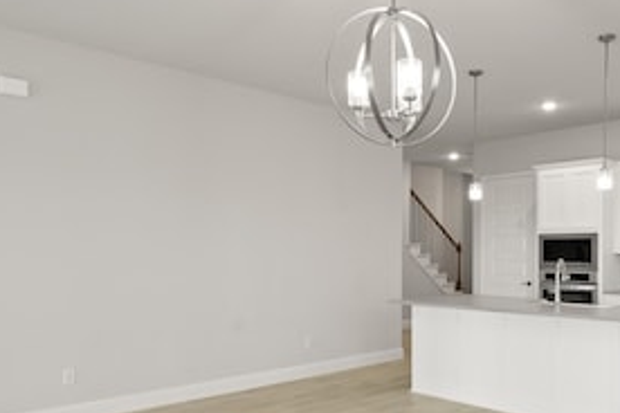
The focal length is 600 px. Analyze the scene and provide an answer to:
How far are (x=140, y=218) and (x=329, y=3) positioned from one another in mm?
2625

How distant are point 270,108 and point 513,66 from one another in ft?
8.45

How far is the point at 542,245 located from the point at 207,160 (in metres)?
4.36

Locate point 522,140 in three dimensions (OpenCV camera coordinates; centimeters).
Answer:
(317, -95, 858)

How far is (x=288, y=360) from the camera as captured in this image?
6.52 meters

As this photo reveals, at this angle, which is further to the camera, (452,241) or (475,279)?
(452,241)

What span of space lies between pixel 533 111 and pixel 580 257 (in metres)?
1.90

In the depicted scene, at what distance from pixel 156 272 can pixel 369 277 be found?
2757 mm

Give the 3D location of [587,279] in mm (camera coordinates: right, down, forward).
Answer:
(3477, 918, 7010)

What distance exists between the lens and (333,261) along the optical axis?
703cm

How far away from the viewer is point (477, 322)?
522cm

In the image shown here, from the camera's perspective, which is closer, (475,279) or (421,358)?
(421,358)

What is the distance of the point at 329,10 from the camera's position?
4373mm

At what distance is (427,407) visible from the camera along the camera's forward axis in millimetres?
5120

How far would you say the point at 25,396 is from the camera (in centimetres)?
492

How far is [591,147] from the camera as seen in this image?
7.72 metres

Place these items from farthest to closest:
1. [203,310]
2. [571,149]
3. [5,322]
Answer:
[571,149], [203,310], [5,322]

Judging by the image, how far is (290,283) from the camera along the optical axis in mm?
6630

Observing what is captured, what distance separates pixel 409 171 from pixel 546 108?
4.60 m

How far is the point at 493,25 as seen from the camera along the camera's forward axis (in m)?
4.54

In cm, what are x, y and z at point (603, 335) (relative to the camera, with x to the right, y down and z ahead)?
(227, 100, 429)

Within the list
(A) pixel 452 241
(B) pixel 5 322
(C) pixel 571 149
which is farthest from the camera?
(A) pixel 452 241
